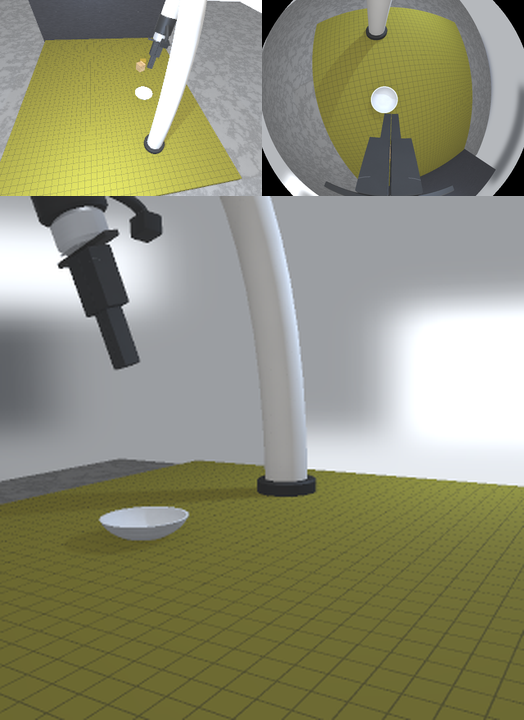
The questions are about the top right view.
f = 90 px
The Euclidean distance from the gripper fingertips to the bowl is 18.6 cm.
